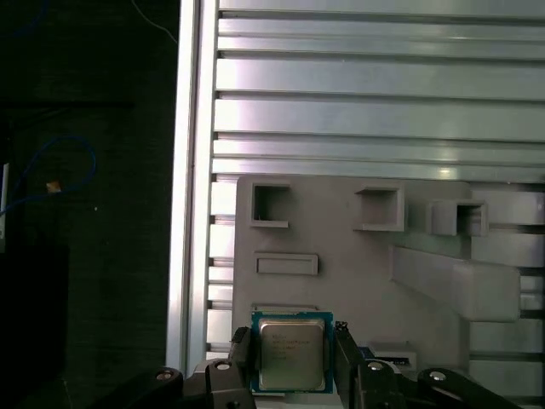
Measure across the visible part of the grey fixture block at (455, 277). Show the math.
True size ≈ 2.7 cm
Endpoints: (450, 307), (459, 259)
Size in the image = √((459 - 450)² + (307 - 259)²) = 49 px
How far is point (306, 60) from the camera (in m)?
0.325
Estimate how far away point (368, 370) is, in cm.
10.7
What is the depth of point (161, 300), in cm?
115.3
